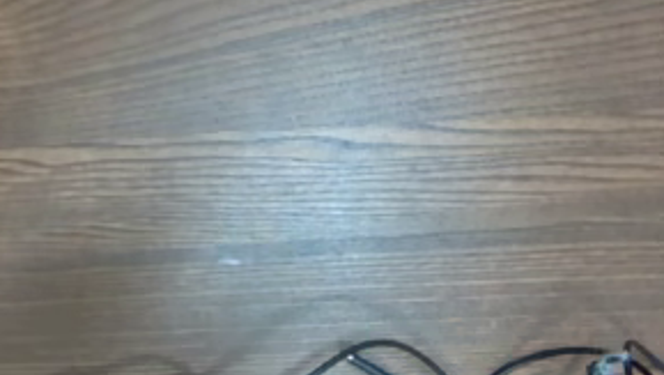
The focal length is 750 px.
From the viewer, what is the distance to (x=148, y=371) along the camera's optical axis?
463 mm

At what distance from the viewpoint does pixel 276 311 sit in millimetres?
481

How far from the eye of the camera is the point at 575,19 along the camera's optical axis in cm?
53.8

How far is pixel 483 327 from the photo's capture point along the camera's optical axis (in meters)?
0.504

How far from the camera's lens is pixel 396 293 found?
0.496 metres

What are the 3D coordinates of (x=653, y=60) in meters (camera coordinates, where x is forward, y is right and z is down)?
(0.544, 0.218, -0.088)

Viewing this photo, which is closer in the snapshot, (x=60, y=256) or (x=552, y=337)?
(x=60, y=256)

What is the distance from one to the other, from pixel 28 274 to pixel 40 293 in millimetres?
14

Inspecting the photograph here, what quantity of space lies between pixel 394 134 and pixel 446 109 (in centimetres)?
4.0

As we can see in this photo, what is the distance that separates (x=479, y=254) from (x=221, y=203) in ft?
0.561

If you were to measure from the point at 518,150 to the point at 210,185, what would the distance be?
0.207 meters

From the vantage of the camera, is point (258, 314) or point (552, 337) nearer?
point (258, 314)

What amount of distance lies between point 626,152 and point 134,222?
332 millimetres

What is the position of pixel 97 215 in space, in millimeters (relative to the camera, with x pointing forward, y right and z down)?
(466, -151, 18)

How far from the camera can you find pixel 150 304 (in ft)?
1.533

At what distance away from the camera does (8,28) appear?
467 mm

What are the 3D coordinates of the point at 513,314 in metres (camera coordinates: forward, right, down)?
(0.509, 0.114, 0.081)

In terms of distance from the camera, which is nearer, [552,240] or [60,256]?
[60,256]

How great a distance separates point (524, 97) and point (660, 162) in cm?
10.1

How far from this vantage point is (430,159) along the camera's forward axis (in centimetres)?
50.9

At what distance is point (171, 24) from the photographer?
0.487 metres
